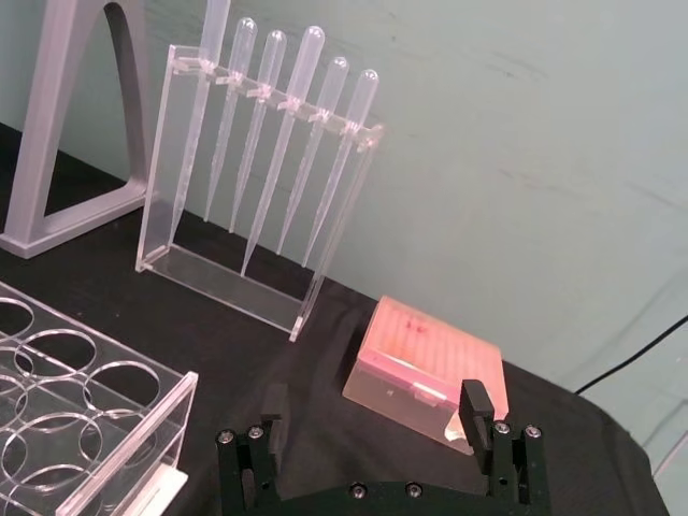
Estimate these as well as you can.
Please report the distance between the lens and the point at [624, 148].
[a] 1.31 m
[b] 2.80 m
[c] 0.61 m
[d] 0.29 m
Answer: [c]
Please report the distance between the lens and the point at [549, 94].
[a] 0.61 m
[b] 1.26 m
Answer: [a]
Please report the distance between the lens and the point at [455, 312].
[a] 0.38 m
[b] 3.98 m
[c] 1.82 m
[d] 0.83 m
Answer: [d]
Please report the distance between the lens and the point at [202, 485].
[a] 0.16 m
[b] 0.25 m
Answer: [b]
